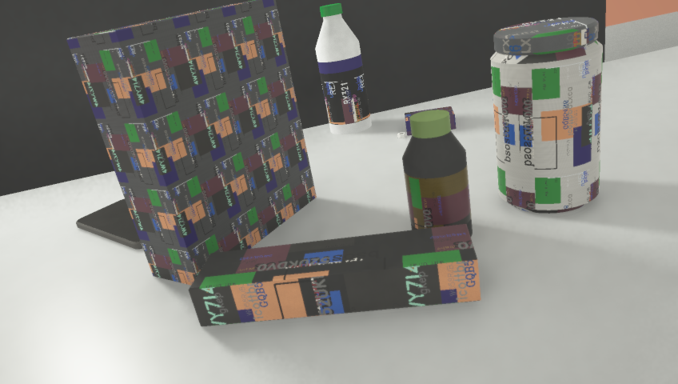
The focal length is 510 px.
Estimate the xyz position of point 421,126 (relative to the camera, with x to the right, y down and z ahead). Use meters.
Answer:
(0.062, -0.049, 0.383)

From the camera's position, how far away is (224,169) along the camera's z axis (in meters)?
0.43

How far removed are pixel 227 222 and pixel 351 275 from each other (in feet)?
0.48

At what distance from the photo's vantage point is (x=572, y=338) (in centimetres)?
29.5

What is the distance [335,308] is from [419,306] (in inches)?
2.24

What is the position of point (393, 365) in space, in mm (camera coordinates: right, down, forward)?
(32, 101, 300)

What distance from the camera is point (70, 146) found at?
39.58 inches

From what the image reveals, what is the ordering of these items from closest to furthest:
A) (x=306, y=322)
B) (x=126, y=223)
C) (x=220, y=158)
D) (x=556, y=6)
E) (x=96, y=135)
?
(x=306, y=322) → (x=220, y=158) → (x=126, y=223) → (x=96, y=135) → (x=556, y=6)

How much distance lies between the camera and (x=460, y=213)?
40.2 cm

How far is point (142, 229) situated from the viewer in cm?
42.7

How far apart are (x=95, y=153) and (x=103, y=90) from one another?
71.4cm

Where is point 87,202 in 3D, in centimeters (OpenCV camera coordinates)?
(-32.6, 1.4, 66.8)

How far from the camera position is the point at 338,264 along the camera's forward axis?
351 mm

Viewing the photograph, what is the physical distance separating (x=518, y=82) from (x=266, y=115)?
22.0cm

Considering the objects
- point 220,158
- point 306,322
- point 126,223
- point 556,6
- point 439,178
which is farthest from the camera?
point 556,6

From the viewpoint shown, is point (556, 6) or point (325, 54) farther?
point (556, 6)

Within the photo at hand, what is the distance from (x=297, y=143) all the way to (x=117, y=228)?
0.21 metres

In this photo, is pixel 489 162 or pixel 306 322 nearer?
pixel 306 322

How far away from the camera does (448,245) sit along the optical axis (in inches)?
13.74

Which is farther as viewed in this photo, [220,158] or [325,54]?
[325,54]

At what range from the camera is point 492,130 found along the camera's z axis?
0.65 metres

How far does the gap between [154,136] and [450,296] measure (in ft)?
0.78

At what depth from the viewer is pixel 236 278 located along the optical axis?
358 millimetres
